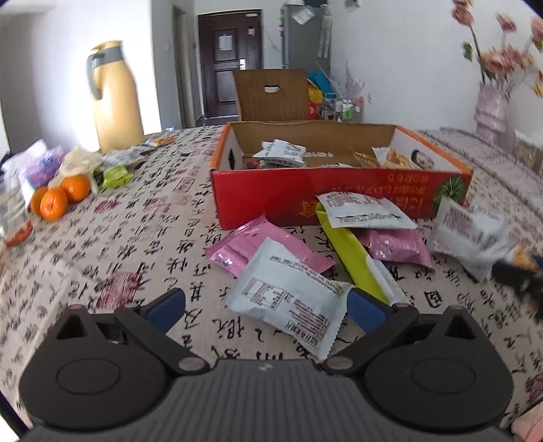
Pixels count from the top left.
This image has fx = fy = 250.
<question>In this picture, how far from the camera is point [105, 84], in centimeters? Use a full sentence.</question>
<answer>Looking through the camera, point [105, 84] is about 45.4 centimeters away.</answer>
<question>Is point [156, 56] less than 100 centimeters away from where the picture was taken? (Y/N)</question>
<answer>N</answer>
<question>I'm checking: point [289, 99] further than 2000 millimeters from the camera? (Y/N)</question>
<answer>N</answer>
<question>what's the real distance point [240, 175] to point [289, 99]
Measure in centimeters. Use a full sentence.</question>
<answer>Point [240, 175] and point [289, 99] sit about 111.1 centimeters from each other.</answer>
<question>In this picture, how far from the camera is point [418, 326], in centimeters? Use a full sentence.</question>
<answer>Point [418, 326] appears at a camera distance of 7.8 centimeters.</answer>
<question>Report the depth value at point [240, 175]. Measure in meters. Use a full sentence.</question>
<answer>Point [240, 175] appears at a camera distance of 0.232 meters.</answer>
